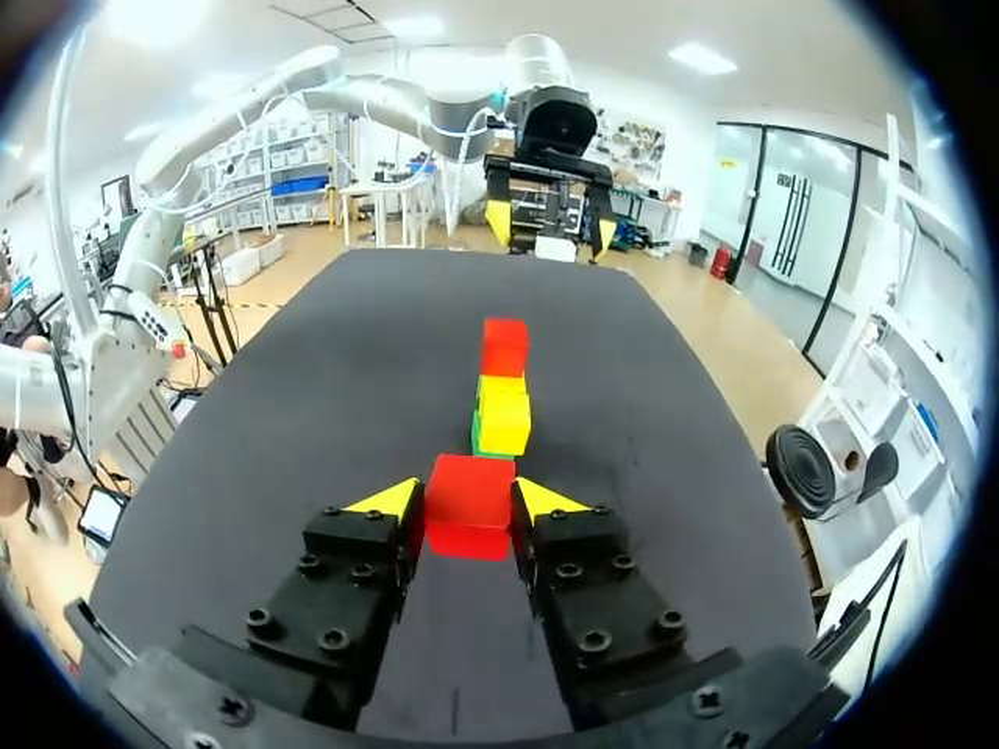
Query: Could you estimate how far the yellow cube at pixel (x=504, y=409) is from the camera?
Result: 20.8 centimeters
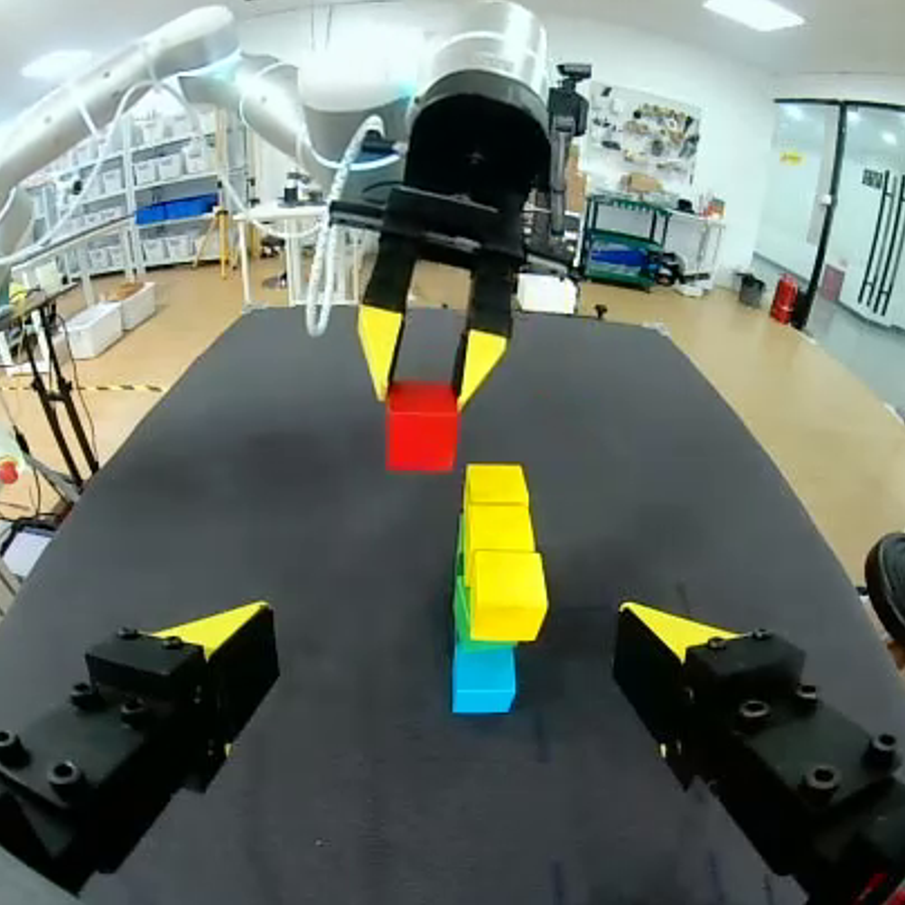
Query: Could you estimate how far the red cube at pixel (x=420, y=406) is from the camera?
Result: 20.4 centimeters
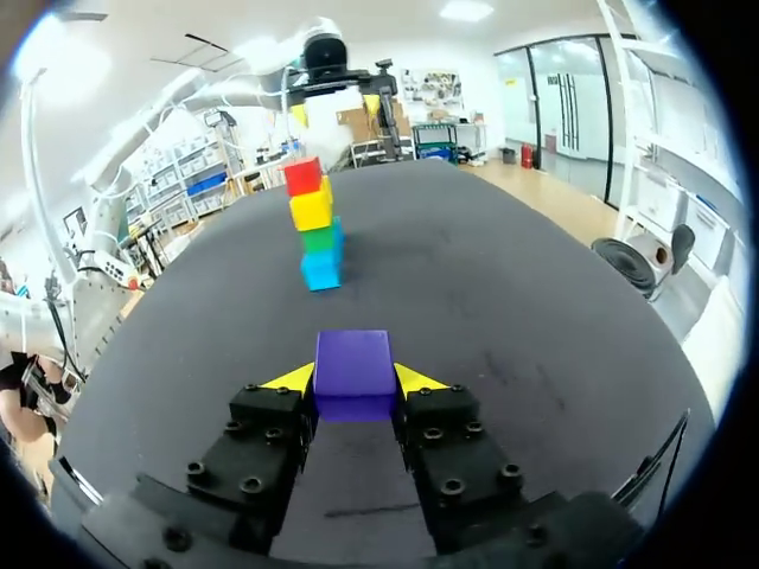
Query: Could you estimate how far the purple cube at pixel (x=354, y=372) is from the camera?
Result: 9.2 centimeters
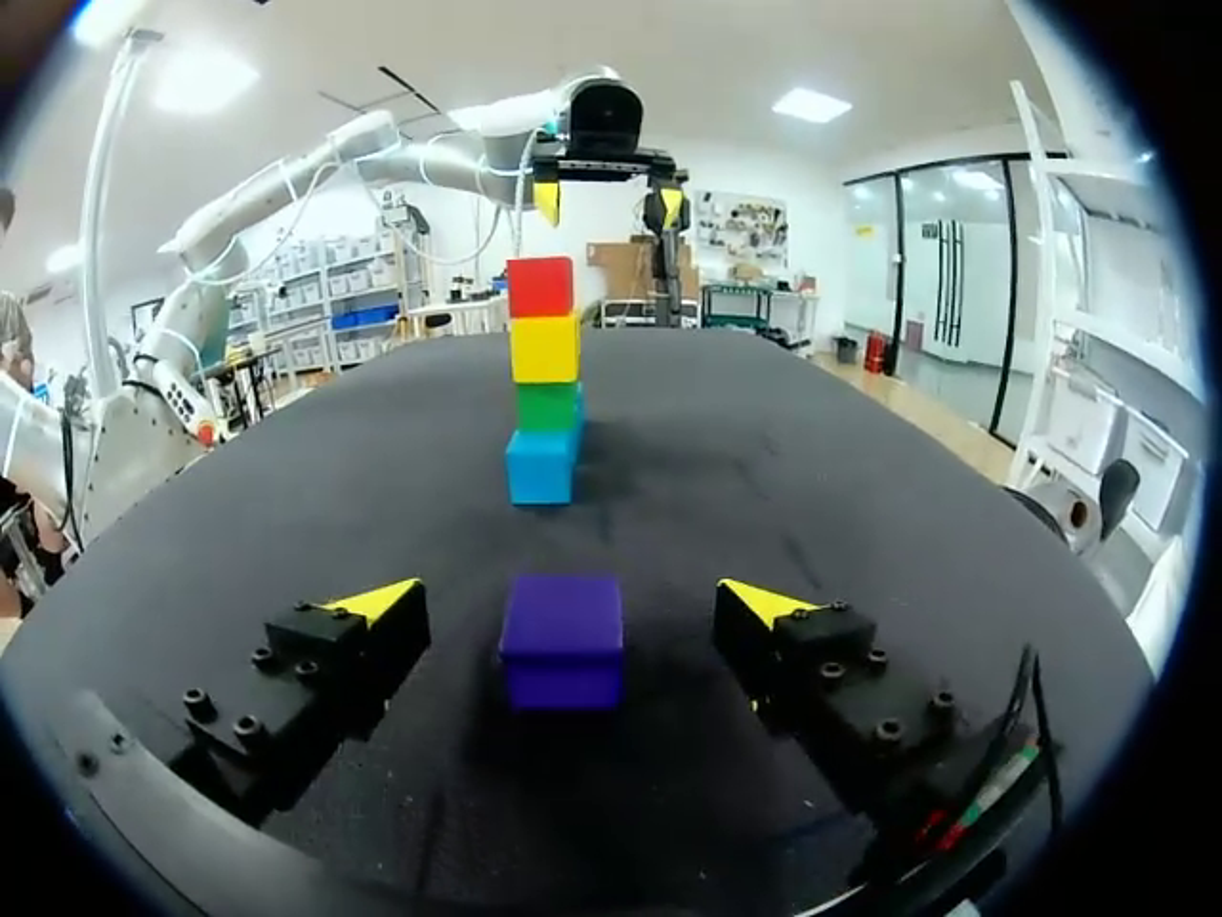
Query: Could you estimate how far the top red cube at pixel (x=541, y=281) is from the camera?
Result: 18.6 centimeters
